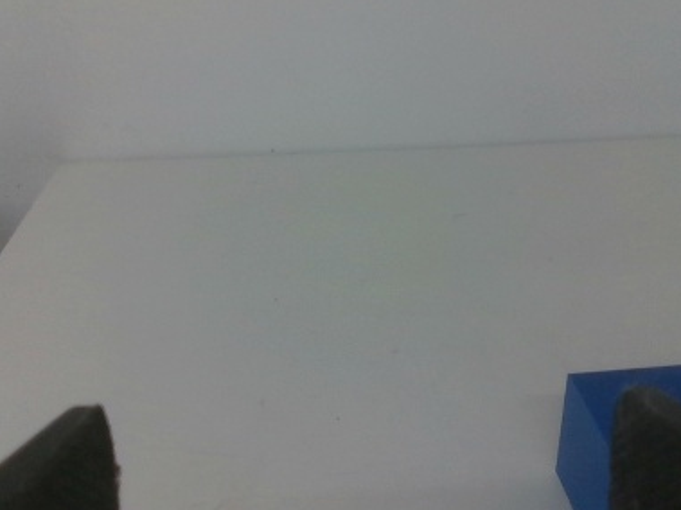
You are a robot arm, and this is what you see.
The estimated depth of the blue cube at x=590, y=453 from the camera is 0.30 m.
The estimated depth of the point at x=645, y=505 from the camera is 0.11 m.
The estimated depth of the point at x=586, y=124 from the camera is 0.62 m.
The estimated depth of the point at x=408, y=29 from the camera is 0.58 m.
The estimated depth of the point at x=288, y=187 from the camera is 0.58 m.
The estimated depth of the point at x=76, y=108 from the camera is 0.60 m.
